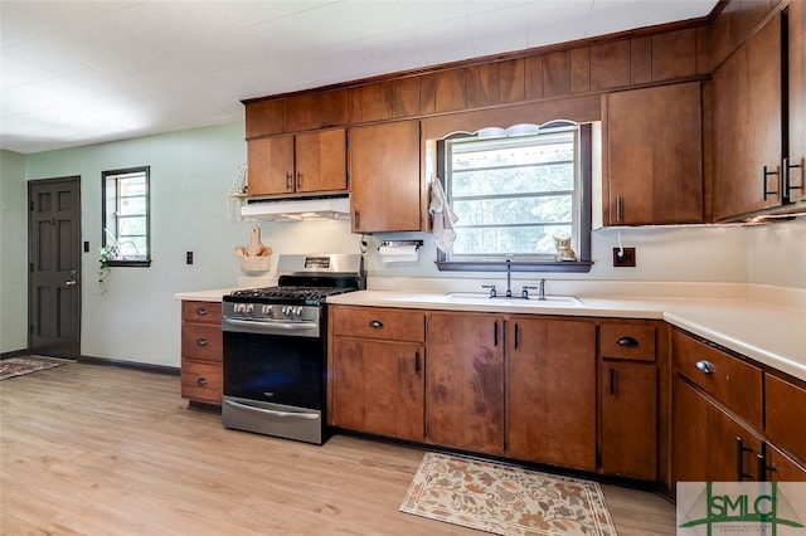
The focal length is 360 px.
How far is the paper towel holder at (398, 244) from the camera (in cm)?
267.6
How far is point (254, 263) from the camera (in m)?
3.195
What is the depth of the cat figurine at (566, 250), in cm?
241.2
